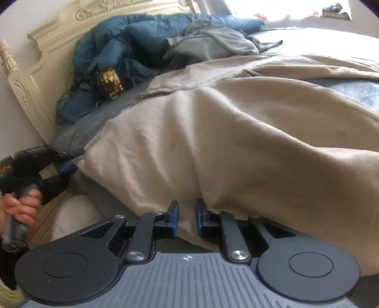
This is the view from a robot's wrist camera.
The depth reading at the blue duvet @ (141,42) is 63.9 cm.
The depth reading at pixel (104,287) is 3.7 cm.
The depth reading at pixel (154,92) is 35.6 cm.
